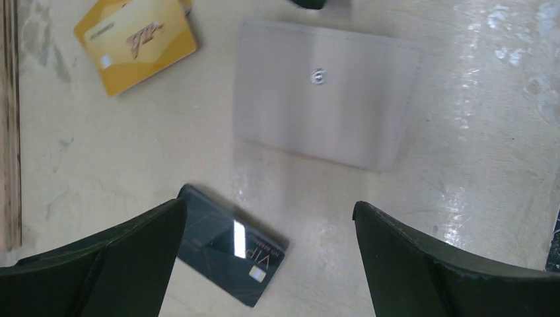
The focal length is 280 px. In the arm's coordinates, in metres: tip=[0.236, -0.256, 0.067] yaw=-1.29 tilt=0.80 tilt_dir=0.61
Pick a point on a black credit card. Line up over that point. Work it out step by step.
Black credit card: at (234, 254)
Going straight down, the gripper lands at: (296, 188)
Error right in the image ≈ -0.043 m
Error up in the image ≈ -0.050 m
Image right, in the arm's axes = (cos(yaw), sin(yaw)) = (cos(-1.29), sin(-1.29)) = (0.277, -0.961)
Image up, in the arm's axes = (-sin(yaw), cos(yaw)) = (0.961, 0.277)
Move = error right × image right + error up × image up = -0.043 × (0.277, -0.961) + (-0.050) × (0.961, 0.277) = (-0.060, 0.027) m
New position = tip + move = (0.236, -0.256) + (-0.060, 0.027) = (0.176, -0.229) m
Length of the move = √((-0.060)² + 0.027²) = 0.066 m
Lined up before moving (within 0.02 m)? 0.066 ≥ 0.02, so no
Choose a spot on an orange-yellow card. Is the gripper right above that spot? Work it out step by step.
Orange-yellow card: at (133, 33)
Going straight down, the gripper lands at: (296, 188)
Error right in the image ≈ -0.121 m
Error up in the image ≈ 0.111 m
Image right, in the arm's axes = (cos(yaw), sin(yaw)) = (cos(-1.29), sin(-1.29)) = (0.277, -0.961)
Image up, in the arm's axes = (-sin(yaw), cos(yaw)) = (0.961, 0.277)
Move = error right × image right + error up × image up = -0.121 × (0.277, -0.961) + 0.111 × (0.961, 0.277) = (0.073, 0.147) m
New position = tip + move = (0.236, -0.256) + (0.073, 0.147) = (0.309, -0.109) m
Length of the move = √(0.073² + 0.147²) = 0.164 m
Lined up (within 0.02 m)? 0.164 ≥ 0.02, so no
